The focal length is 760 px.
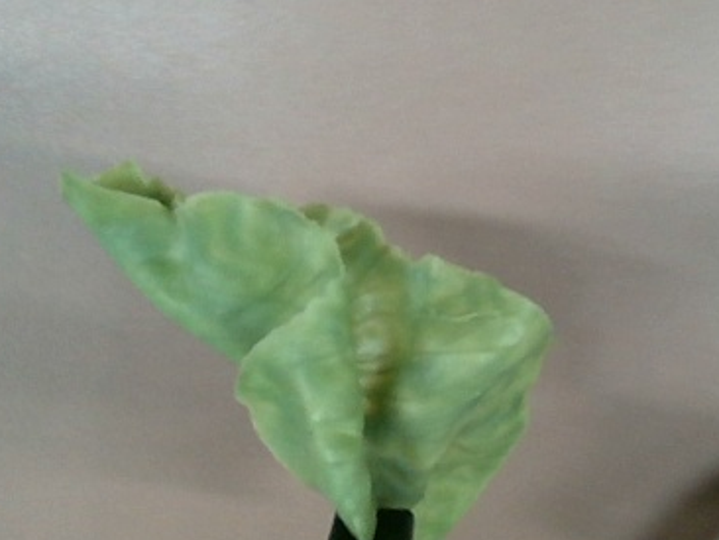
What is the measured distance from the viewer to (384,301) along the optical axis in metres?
0.154

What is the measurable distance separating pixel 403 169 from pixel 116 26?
0.355ft

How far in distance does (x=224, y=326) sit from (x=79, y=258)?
0.151 m

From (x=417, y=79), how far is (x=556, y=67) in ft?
0.154

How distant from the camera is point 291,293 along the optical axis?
14.8 centimetres

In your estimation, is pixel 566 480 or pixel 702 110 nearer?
pixel 702 110

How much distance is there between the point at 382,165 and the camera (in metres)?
0.265

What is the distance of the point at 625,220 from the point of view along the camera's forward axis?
0.259m

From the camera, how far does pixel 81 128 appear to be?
274 mm

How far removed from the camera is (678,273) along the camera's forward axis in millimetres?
260

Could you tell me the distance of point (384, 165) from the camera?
0.869 ft

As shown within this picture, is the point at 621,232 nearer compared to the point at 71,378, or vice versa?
the point at 621,232

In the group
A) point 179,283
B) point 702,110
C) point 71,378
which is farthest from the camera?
point 71,378

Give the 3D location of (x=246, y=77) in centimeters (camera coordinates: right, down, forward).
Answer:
(-3.8, -6.5, 26.4)

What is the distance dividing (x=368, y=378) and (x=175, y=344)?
15.1cm

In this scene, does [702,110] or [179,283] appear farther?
[702,110]

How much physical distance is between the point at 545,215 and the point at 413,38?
75 millimetres

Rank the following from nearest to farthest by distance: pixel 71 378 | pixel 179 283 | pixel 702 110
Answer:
pixel 179 283, pixel 702 110, pixel 71 378

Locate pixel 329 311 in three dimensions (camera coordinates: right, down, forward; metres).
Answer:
(-0.005, 0.008, 0.142)

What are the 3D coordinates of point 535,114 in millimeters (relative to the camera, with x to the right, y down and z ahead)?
(60, -53, 256)

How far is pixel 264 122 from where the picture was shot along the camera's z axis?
266mm

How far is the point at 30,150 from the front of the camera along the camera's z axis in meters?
0.278

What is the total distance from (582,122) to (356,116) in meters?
0.077
